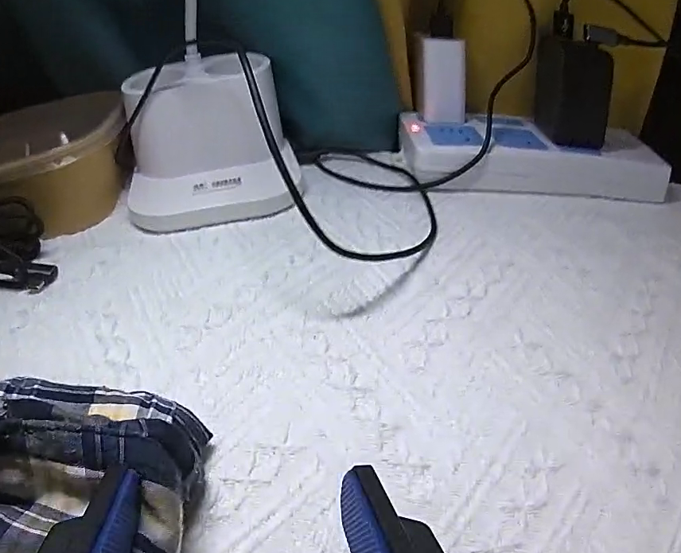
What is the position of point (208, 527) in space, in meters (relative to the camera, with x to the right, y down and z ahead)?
(-0.038, 0.075, 0.130)

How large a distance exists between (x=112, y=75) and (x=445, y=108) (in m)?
0.22

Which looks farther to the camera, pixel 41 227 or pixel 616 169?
pixel 616 169

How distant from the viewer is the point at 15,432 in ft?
0.33

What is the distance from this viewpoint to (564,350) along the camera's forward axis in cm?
18.8

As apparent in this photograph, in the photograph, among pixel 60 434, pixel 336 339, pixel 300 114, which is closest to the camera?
pixel 60 434

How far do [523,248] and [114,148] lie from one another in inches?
9.28

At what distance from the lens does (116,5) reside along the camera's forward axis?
260 millimetres

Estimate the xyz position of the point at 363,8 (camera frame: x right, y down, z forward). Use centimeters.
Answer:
(2.0, -14.9, 24.4)

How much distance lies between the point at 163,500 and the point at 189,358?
0.269 feet

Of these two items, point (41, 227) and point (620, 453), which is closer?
point (620, 453)

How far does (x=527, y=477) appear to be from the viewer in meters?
0.14

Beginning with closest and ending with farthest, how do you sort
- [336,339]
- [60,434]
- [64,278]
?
[60,434], [336,339], [64,278]

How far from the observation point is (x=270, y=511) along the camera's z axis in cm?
13.5

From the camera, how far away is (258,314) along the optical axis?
0.20 m

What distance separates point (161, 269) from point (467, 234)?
15.7 cm

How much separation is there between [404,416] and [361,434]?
0.02 metres

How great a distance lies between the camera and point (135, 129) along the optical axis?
268 millimetres

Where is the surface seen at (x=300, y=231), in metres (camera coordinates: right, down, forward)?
(-0.020, -0.023, 0.255)

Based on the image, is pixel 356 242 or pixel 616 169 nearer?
pixel 356 242

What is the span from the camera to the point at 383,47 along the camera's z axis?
0.27 meters

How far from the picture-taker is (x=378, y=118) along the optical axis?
31.1 cm

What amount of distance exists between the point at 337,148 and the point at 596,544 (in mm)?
271
